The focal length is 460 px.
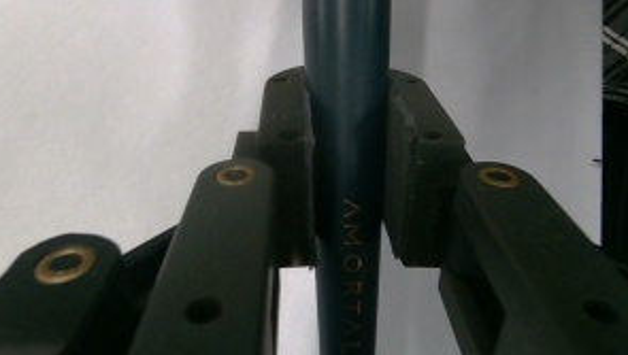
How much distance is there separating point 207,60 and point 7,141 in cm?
7.8

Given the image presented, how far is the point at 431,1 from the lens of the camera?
182 mm

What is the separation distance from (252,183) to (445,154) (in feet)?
0.117

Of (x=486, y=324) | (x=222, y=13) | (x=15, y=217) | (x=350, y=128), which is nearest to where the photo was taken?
(x=486, y=324)

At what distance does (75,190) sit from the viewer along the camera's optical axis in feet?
0.530

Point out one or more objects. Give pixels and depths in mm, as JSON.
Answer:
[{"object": "handle", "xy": [348, 56], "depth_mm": 95}]

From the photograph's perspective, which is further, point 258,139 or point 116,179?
point 116,179

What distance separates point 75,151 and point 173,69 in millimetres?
46

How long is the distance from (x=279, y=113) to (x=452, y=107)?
0.315 ft

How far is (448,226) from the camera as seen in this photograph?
88 millimetres

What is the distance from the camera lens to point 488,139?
0.167 meters

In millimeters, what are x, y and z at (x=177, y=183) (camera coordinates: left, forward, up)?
(48, 162, -2)

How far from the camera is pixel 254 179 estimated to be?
0.260 ft

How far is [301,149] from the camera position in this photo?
0.085m

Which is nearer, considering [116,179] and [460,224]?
[460,224]

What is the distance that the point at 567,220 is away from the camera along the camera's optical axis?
0.228 ft

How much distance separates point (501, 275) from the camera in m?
0.065

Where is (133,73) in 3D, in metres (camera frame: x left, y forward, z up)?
(0.068, 0.173, 0.040)
